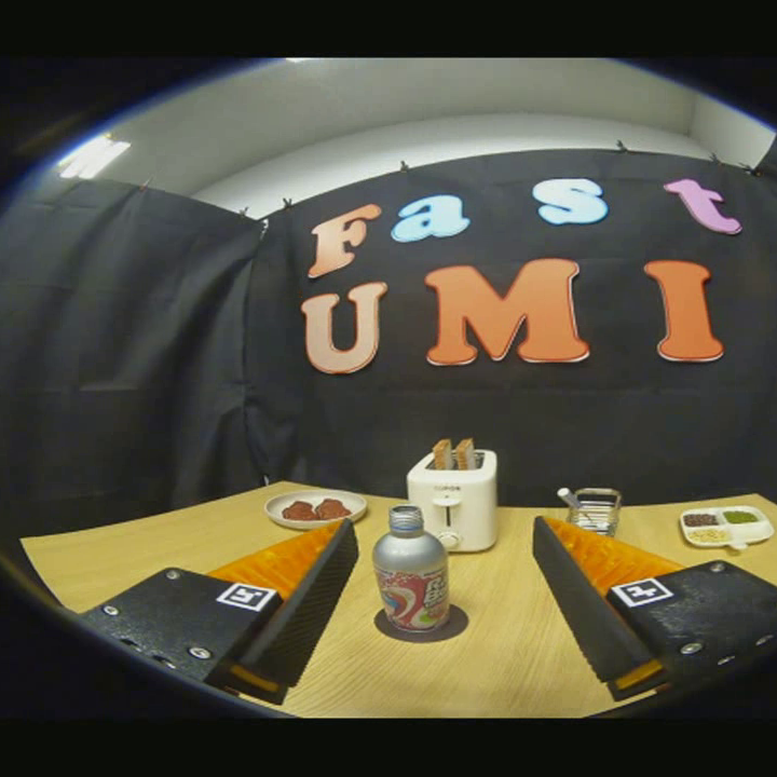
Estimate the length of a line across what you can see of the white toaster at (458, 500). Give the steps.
Physical size ≈ 12.2 cm
Endpoints: (409, 500), (496, 500)
Apparent size = 496 − 409 = 87 px
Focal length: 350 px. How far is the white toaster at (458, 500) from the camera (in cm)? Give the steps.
Depth = focal length × physical size / apparent size = 350 × 12.2 / 87 = 49.1 cm
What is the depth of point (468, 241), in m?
0.78
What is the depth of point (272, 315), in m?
1.01
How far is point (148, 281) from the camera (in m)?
0.72
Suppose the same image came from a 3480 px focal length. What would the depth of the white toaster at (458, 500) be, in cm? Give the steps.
Depth = focal length × physical size / apparent size = 3480 × 12.2 / 87 = 488.0 cm
